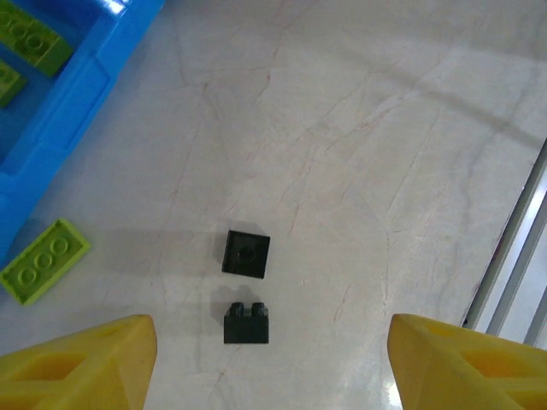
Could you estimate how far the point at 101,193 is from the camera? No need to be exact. roughly 274 mm
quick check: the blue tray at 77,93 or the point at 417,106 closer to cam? the blue tray at 77,93
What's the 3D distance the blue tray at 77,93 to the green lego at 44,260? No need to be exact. roughly 130 mm
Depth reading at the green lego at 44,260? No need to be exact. roughly 258 mm
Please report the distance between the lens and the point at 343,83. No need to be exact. roughly 290 mm
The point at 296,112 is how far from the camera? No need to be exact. roughly 286 mm
